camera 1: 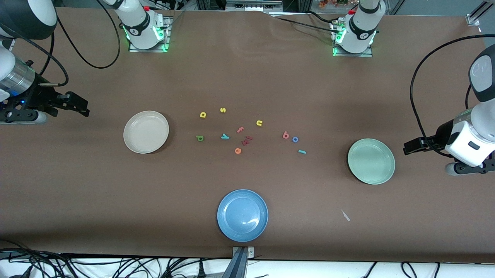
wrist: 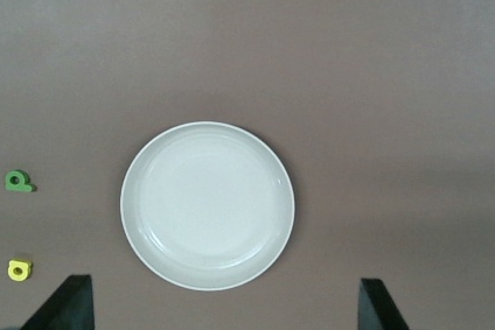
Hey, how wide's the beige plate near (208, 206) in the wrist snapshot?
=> 20.0 cm
